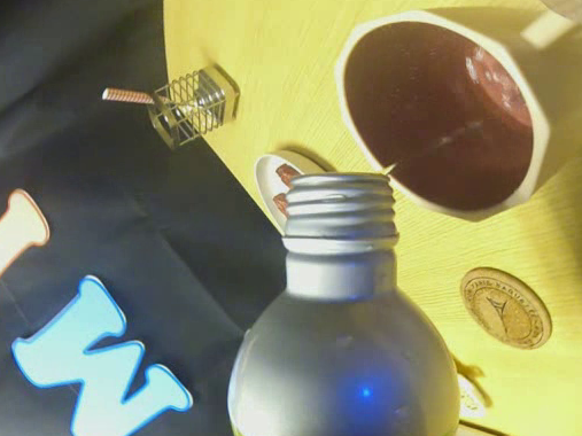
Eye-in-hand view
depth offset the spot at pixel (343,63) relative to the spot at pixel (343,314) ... 6 cm
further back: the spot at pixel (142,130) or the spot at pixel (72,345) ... the spot at pixel (142,130)
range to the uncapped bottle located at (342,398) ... 7 cm
